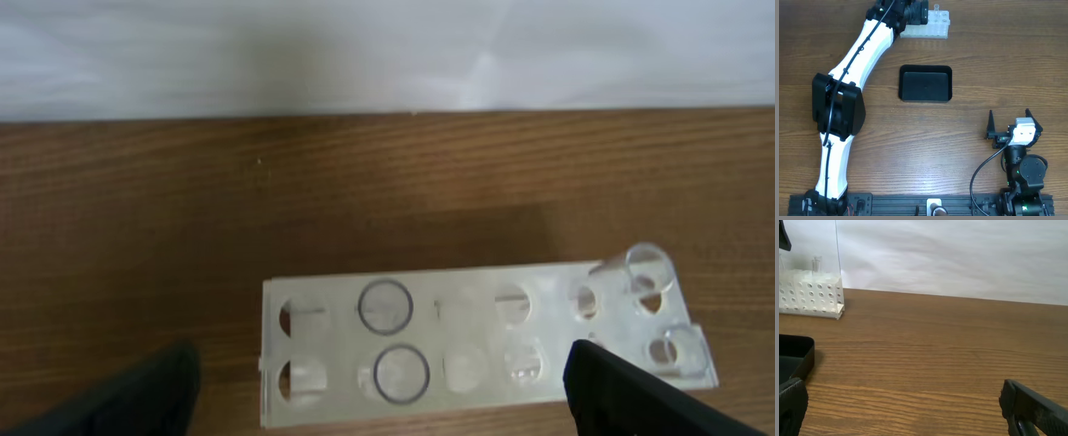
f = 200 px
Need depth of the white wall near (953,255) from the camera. 58.0 centimetres
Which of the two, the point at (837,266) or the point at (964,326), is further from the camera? the point at (837,266)
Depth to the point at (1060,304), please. 67.9 centimetres
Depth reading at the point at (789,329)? 39.6 centimetres
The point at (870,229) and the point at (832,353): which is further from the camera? the point at (870,229)
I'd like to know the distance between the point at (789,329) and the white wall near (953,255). 46.2 centimetres
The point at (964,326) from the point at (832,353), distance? 30.5 centimetres
